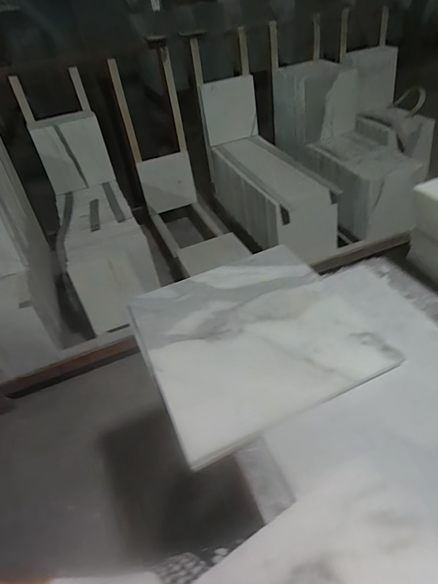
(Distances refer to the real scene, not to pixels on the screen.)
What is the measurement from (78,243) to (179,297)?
969 mm

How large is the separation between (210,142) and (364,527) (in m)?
1.82

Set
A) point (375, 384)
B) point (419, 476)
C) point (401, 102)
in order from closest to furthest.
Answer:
point (419, 476)
point (375, 384)
point (401, 102)

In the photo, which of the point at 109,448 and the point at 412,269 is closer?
the point at 412,269

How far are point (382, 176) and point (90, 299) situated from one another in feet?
4.36

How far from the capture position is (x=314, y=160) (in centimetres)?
175.6

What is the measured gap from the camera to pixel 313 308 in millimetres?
547

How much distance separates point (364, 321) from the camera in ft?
1.72

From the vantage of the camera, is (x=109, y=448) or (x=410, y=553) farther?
(x=109, y=448)

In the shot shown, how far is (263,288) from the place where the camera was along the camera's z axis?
59.9cm

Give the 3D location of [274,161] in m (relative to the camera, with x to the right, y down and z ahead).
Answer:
(0.253, -0.593, 1.665)

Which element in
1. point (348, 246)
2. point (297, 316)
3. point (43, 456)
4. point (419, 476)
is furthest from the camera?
point (348, 246)

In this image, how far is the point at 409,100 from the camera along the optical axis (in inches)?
77.16

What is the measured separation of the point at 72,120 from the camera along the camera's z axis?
1.60 m

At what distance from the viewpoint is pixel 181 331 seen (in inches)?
21.48

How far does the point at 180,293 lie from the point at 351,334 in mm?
275

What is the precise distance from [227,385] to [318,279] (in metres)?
0.25

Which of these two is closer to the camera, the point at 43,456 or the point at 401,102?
the point at 43,456

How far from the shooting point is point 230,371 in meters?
0.49

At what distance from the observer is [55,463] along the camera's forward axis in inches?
49.55

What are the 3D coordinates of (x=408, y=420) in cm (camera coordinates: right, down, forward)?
(21.9, 14.9, 42.3)

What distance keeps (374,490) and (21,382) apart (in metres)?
1.34

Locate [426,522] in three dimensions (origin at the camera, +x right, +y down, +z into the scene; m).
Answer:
(0.194, 0.216, 0.343)
